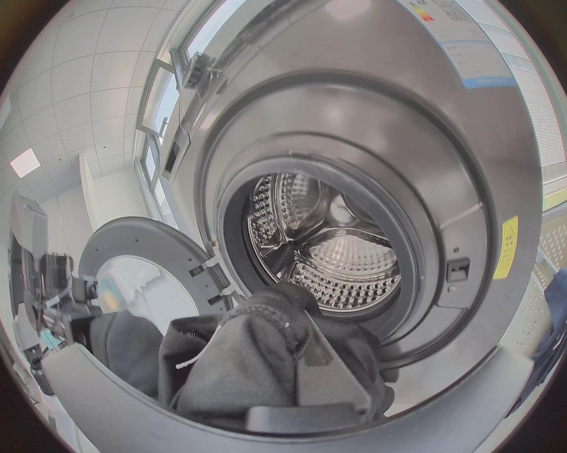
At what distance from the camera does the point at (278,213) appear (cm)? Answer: 57.2 cm
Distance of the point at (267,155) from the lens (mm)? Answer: 151 mm
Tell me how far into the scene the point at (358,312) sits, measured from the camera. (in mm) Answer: 245 mm
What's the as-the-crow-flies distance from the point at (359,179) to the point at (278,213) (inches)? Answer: 18.4 in
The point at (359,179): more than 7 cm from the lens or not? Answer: Yes
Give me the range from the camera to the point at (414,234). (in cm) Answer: 10.1 cm
